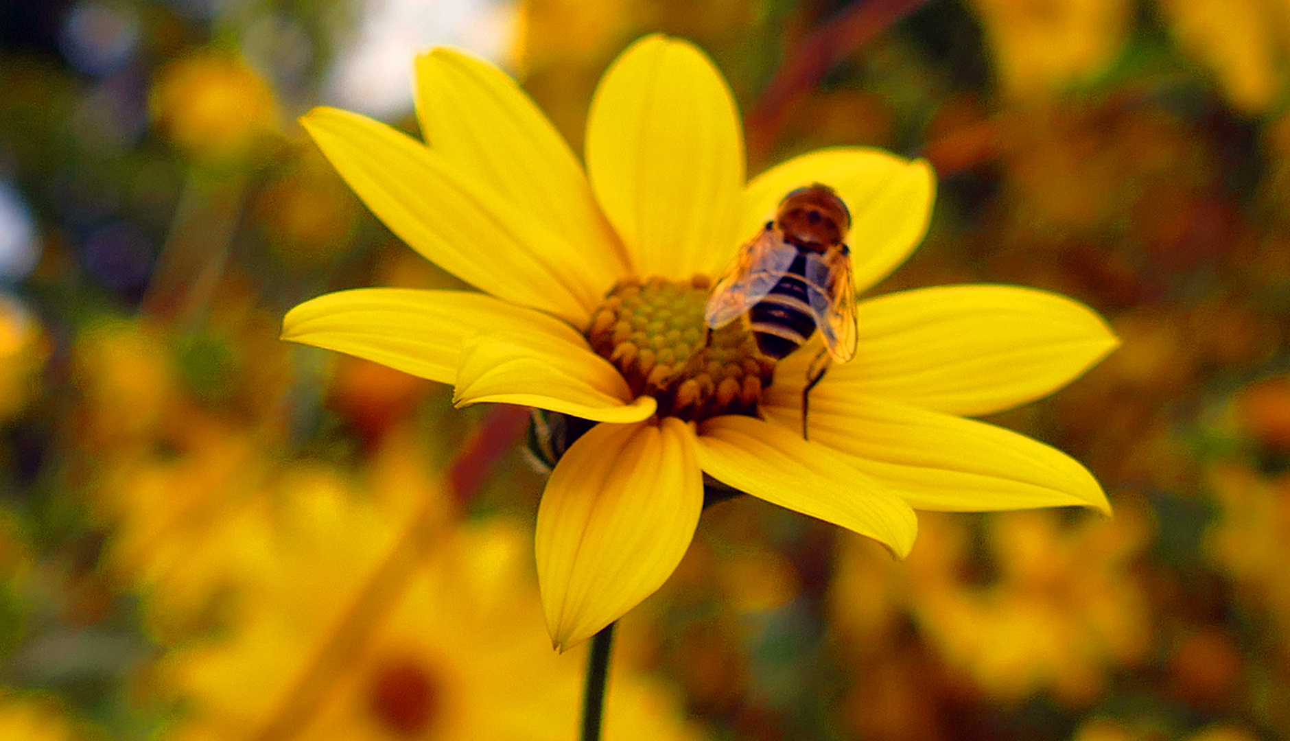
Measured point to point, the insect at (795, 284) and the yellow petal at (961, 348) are 1.3 cm apart.
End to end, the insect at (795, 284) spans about 1.6 cm.
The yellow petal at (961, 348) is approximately 0.9 cm in width.
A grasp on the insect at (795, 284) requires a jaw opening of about 0.9 cm.
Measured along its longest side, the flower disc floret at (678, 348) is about 1.2 cm.
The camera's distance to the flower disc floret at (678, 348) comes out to 8.7 cm.
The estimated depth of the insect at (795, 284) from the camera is 8.5 cm.
